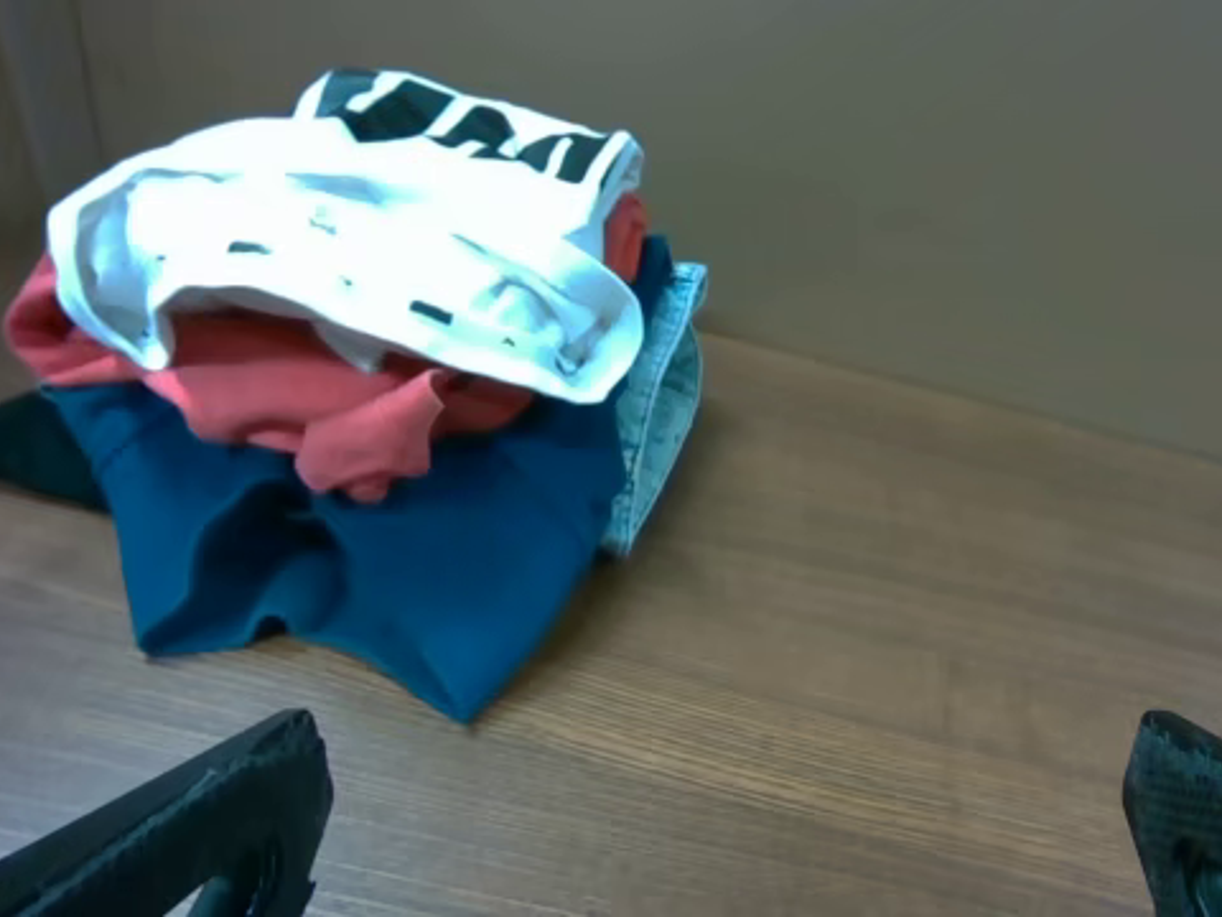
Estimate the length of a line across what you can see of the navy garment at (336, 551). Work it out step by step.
Actual size ≈ 17.4 cm
Opposite edges: (121, 546), (592, 559)
Size in pixels = sqrt((592 - 121)^2 + (559 - 546)^2) = 471 px
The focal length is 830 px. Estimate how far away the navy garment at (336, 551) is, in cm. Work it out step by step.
Distance from the camera = focal length * actual size / size in pixels = 830 * 17.4 / 471 = 30.7 cm
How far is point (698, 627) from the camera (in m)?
0.363
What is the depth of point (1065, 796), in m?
0.327
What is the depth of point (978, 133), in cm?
51.9
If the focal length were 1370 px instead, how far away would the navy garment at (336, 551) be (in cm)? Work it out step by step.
Distance from the camera = focal length * actual size / size in pixels = 1370 * 17.4 / 471 = 50.6 cm
